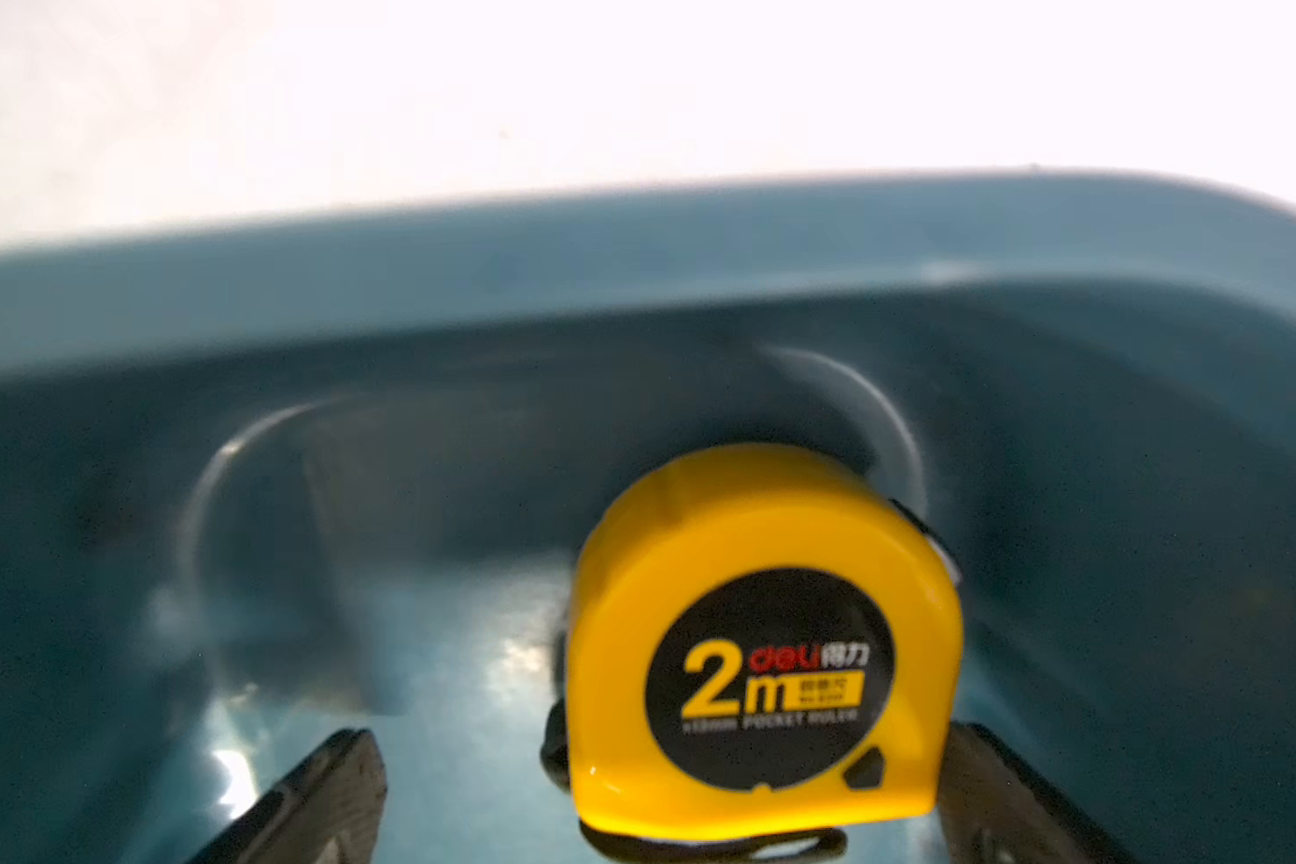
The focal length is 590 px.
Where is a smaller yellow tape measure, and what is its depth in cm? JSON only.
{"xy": [766, 620], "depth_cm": 8.0}
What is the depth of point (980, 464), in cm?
10.1
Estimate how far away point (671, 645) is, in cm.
8.0
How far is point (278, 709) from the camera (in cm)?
10.3
